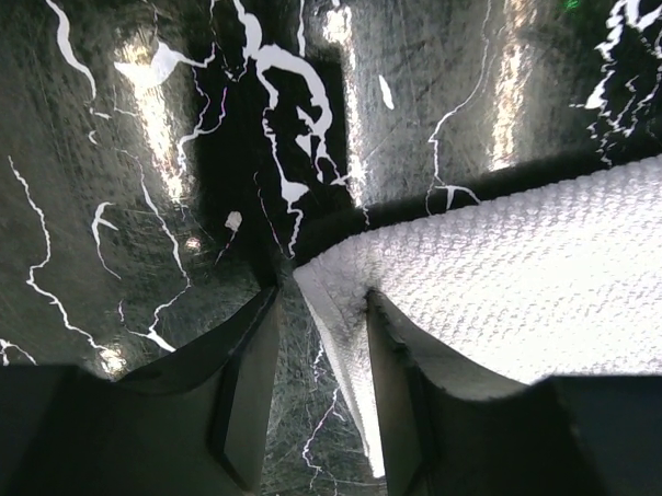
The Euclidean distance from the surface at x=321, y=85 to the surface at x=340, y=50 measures 10mm.
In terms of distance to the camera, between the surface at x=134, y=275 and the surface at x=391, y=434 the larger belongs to the surface at x=134, y=275.
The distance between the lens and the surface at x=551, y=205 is 138mm.
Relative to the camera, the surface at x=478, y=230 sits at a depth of 139mm.
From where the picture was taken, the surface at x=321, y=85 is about 116mm away.
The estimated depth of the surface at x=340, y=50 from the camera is 112mm.
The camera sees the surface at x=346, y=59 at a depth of 114mm.
